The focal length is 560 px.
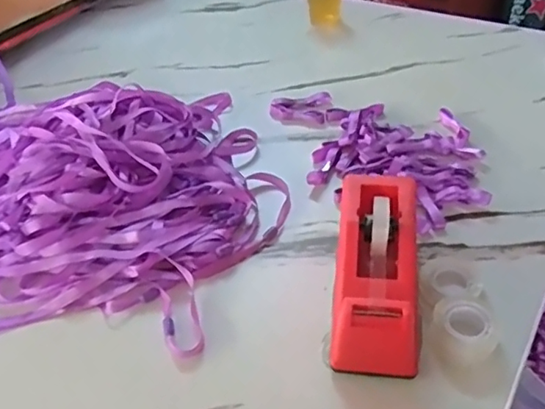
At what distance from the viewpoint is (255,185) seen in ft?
1.878

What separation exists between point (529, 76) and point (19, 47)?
721 mm

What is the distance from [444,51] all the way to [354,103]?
0.183 m

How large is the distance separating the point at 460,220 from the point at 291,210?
0.155 m

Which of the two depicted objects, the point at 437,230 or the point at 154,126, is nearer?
the point at 437,230

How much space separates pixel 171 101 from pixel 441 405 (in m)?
0.429

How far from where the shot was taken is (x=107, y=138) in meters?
0.567

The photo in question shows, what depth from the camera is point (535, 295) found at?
17.58 inches

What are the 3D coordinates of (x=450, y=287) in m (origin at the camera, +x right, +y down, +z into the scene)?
(0.144, 0.067, 0.451)

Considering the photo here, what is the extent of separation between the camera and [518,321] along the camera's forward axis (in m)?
0.424

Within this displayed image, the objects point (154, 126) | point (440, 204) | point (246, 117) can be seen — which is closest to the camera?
point (440, 204)

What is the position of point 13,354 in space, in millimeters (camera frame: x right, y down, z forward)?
(-218, 126, 469)

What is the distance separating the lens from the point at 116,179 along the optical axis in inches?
21.23

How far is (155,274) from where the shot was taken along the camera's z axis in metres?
0.477

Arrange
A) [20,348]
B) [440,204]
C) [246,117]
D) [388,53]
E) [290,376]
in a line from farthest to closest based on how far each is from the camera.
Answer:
[388,53] → [246,117] → [440,204] → [20,348] → [290,376]

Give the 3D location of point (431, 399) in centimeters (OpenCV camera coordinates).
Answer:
(11.0, 13.4, 38.5)

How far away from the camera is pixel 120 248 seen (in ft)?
1.602

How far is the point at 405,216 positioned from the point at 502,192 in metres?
0.163

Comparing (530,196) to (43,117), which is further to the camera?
(43,117)

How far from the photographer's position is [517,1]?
174.6cm

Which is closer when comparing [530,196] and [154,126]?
[530,196]

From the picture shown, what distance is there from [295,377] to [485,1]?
1.729 m

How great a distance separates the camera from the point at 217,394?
398mm
